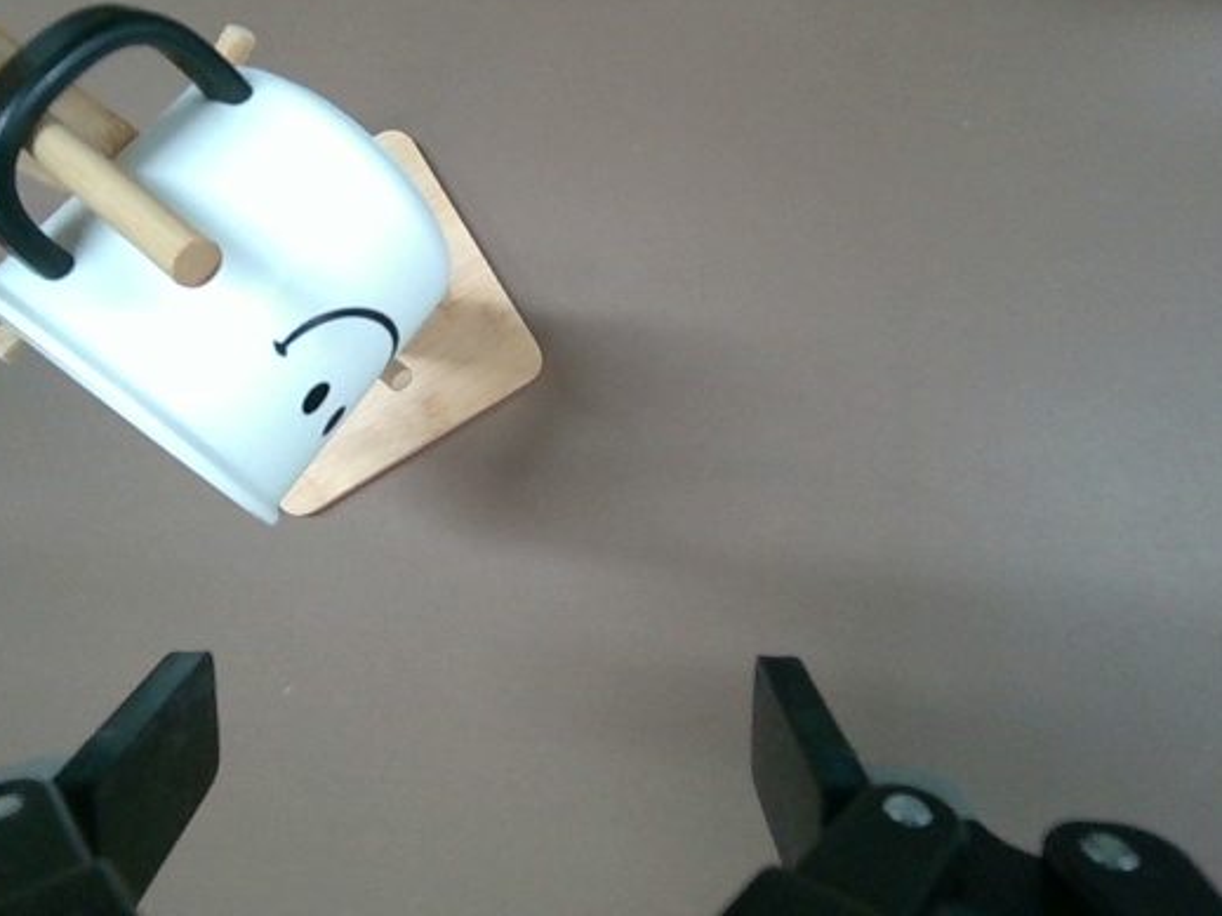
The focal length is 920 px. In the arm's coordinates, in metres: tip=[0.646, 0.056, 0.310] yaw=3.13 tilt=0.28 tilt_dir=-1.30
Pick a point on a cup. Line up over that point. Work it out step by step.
Cup: pixel (253, 304)
Where the gripper would land: (574, 586)
Offset right in the picture ≈ -0.057 m
Offset up in the picture ≈ 0.082 m
Picture right, in the arm's axes = (cos(yaw), sin(yaw)) = (cos(3.13), sin(3.13)) = (-1.000, 0.012)
Picture up, in the arm's axes = (-sin(yaw), cos(yaw)) = (-0.012, -1.000)
Move = offset right × picture right + offset up × picture up = -0.057 × (-1.000, 0.012) + 0.082 × (-0.012, -1.000) = (0.056, -0.083) m
New position = tip + move = (0.646, 0.056) + (0.056, -0.083) = (0.702, -0.027) m
Distance to move = √(0.056² + (-0.083)²) = 0.100 m
Lined up before the move (within 0.02 m)? 0.100 ≥ 0.02, so no
